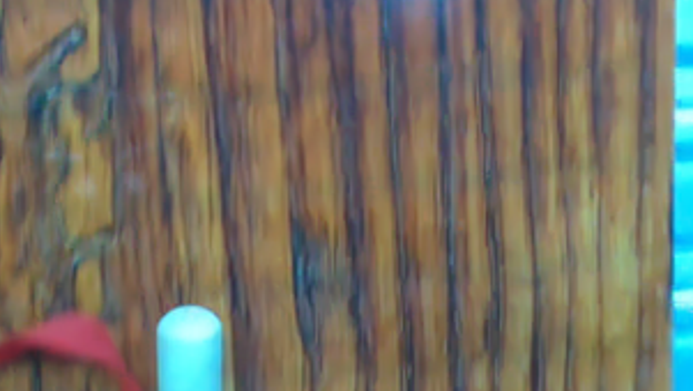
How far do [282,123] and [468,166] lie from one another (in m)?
0.077

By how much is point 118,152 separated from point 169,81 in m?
0.032

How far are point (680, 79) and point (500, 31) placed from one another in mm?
79

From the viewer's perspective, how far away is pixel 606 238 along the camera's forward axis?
0.438 meters

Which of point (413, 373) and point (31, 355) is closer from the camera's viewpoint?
point (31, 355)

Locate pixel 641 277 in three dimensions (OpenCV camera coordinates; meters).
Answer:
(0.119, 0.034, 0.447)

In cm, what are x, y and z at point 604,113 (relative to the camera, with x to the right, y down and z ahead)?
(9.9, -3.2, 42.3)

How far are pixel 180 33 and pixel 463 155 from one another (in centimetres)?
12.0

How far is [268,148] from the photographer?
0.389 metres

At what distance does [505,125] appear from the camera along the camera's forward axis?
413mm

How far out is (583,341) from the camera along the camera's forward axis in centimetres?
44.8

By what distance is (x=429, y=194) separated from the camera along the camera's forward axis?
16.19 inches

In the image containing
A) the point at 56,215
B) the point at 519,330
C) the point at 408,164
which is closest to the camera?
the point at 56,215

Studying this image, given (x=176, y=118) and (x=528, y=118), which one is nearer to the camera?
(x=176, y=118)

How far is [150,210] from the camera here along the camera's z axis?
1.256 feet

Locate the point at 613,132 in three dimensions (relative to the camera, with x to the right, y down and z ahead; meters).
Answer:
(0.103, -0.025, 0.427)

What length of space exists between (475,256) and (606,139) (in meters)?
0.068

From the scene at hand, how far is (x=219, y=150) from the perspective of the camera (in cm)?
38.4

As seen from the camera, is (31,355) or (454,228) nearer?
(31,355)

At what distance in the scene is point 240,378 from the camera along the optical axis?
41.1cm

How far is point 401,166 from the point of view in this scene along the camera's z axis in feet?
1.330

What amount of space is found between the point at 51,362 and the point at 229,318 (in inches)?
2.77

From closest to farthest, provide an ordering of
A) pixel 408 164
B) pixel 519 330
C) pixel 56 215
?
pixel 56 215
pixel 408 164
pixel 519 330
